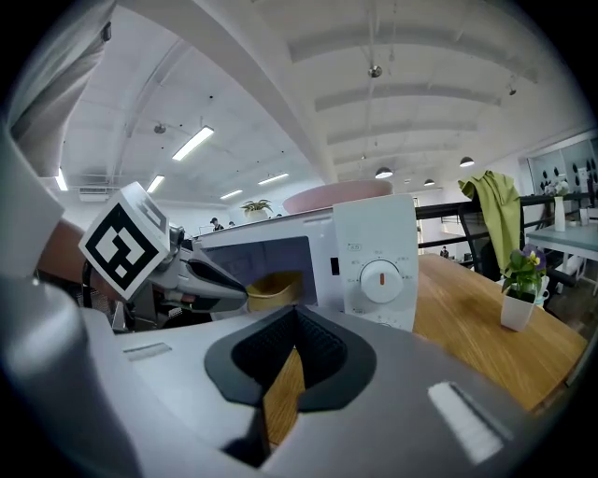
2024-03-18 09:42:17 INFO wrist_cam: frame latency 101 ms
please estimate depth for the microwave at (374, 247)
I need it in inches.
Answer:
Its depth is about 4.9 inches.
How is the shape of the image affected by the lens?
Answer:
Strong fisheye distortion with dark corners.
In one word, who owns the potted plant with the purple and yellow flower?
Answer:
Unknown
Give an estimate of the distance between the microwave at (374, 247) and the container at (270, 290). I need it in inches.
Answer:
roughly 14.1 inches
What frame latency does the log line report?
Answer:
101 ms
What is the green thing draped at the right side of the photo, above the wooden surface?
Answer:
It is a piece of green cloth or clothing.
